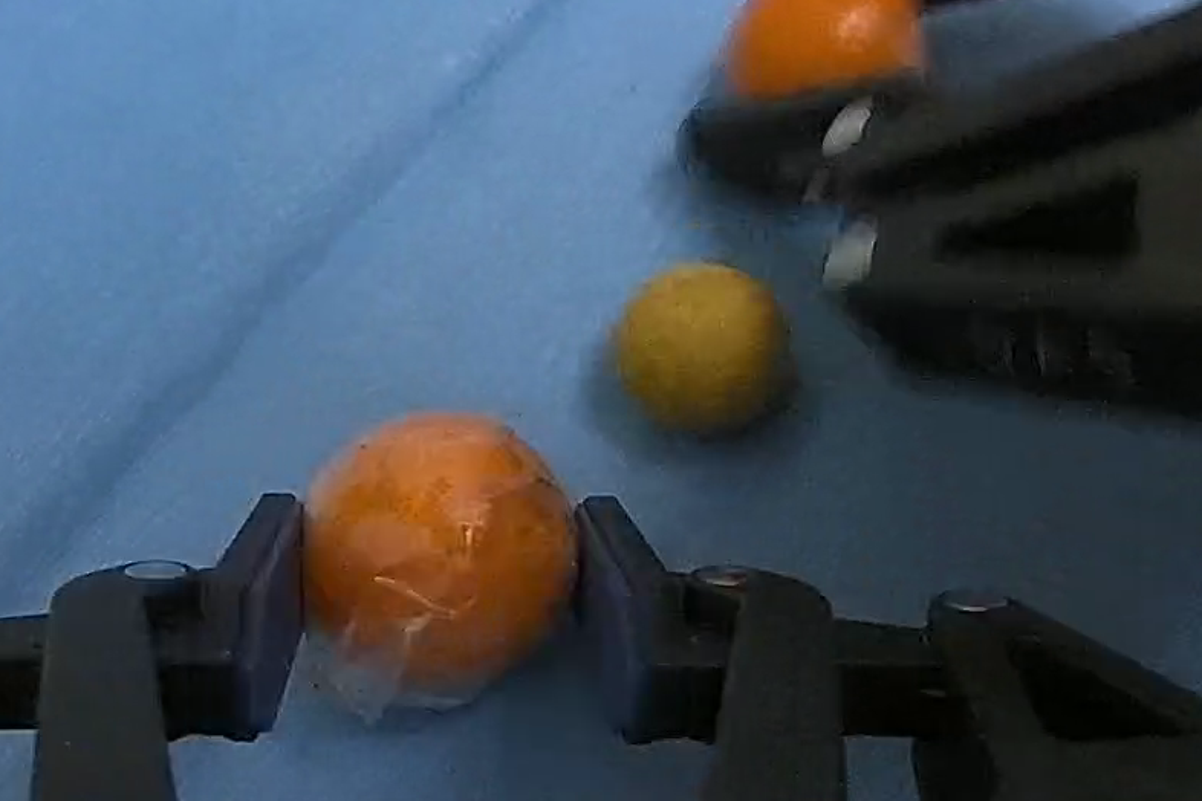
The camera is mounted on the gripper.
- Which of the small yellow fruit at pixel (705, 361) or the orange at pixel (832, 16) survives longer if the picture is cropped downward from its top?
- the small yellow fruit
- If this photo were flipped top to bottom, which half would the orange at pixel (832, 16) appear in, right or left?
- right
- Which side edge, right or left, would the orange at pixel (832, 16) leave the frame through if it took the longest horizontal path out?
- left
